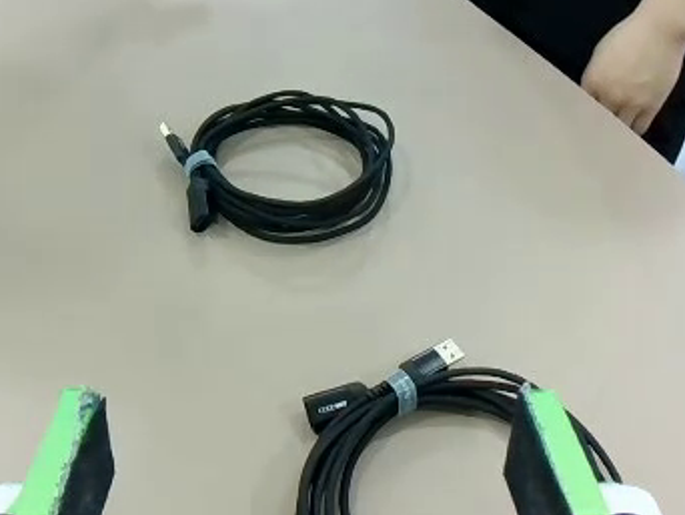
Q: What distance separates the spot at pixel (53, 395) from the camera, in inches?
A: 13.6 inches
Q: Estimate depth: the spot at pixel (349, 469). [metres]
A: 0.327 metres
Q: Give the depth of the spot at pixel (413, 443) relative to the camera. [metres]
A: 0.353 metres
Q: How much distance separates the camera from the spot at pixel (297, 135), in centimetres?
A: 50.9 centimetres
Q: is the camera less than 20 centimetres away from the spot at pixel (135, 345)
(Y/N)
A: N
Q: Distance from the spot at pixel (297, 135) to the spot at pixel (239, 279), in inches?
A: 5.5 inches
